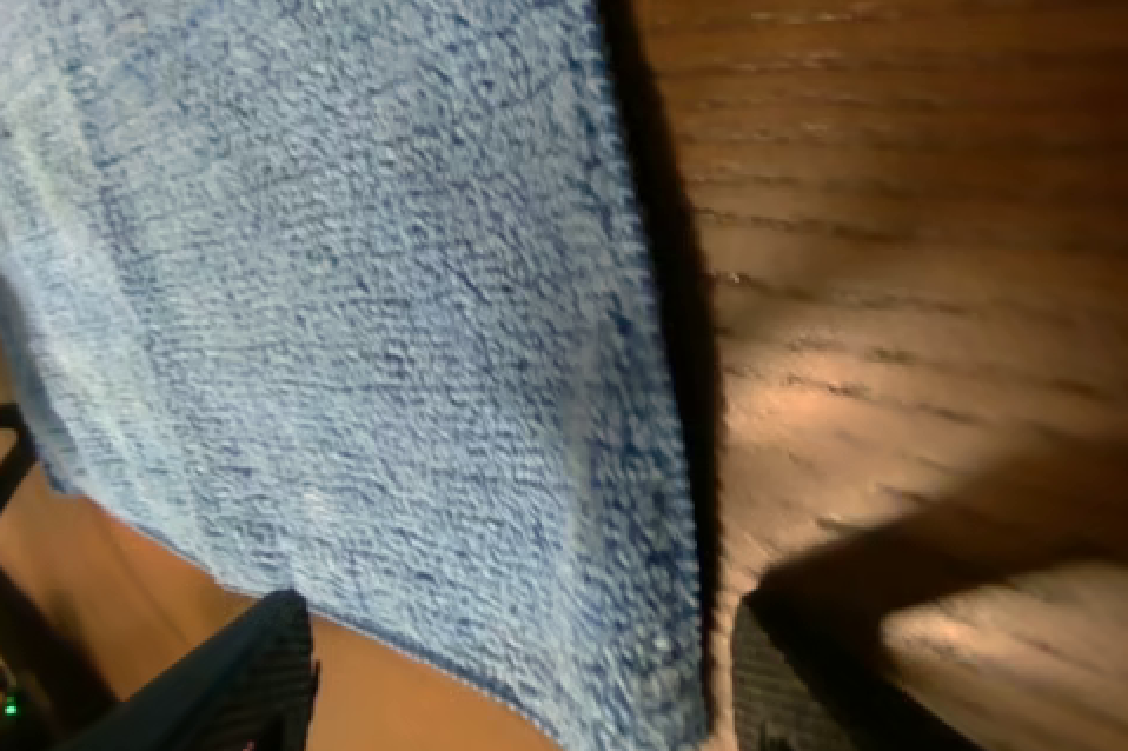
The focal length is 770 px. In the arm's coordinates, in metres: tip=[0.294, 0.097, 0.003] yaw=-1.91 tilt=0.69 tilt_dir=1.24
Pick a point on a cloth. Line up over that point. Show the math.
Cloth: at (271, 147)
Where the gripper would land: (585, 587)
Offset right in the image ≈ -0.071 m
Offset up in the image ≈ 0.051 m
Image right, in the arm's axes = (cos(yaw), sin(yaw)) = (cos(-1.91), sin(-1.91)) = (-0.333, -0.943)
Image up, in the arm's axes = (-sin(yaw), cos(yaw)) = (0.943, -0.333)
Move = offset right × image right + offset up × image up = -0.071 × (-0.333, -0.943) + 0.051 × (0.943, -0.333) = (0.072, 0.050) m
Goal = tip + move = (0.294, 0.097) + (0.072, 0.050) = (0.366, 0.147) m
Distance to move = √(0.072² + 0.050²) = 0.088 m
Lined up before moving (within 0.02 m)? 0.088 ≥ 0.02, so no
